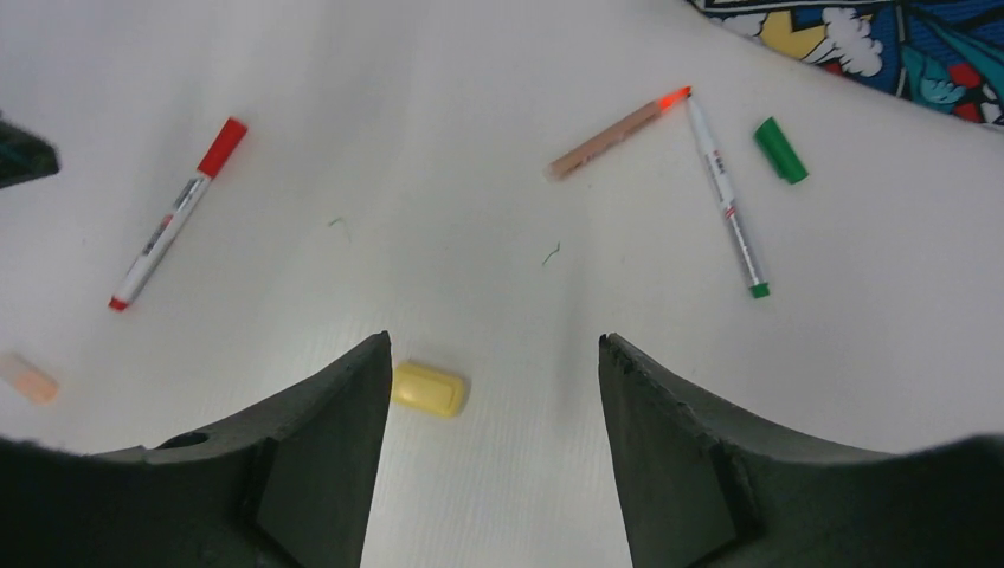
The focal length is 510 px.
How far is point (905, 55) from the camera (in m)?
0.30
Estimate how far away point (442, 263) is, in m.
0.31
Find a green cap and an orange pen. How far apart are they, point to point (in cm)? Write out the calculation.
Green cap: at (768, 135), depth ≈ 30.3 cm
Orange pen: at (643, 117), depth ≈ 31.1 cm
Offset across the image ≈ 7.4 cm
Depth offset = 31.1 − 30.3 = 0.8 cm
Total distance = √(offset across the image² + depth offset²) = √(7.4² + 0.8²) = 7.4 cm
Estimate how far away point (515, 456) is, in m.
0.29
